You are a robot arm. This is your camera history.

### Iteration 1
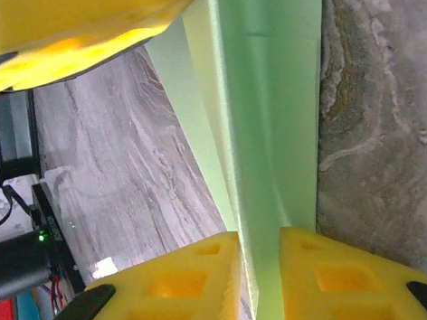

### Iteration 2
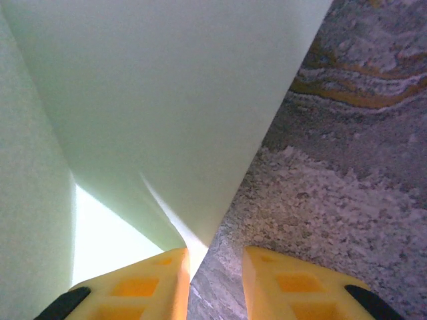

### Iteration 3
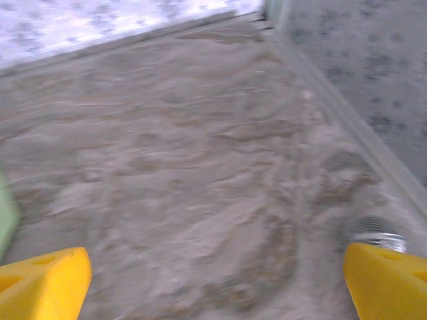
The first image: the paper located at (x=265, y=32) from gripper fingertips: 5.5 cm
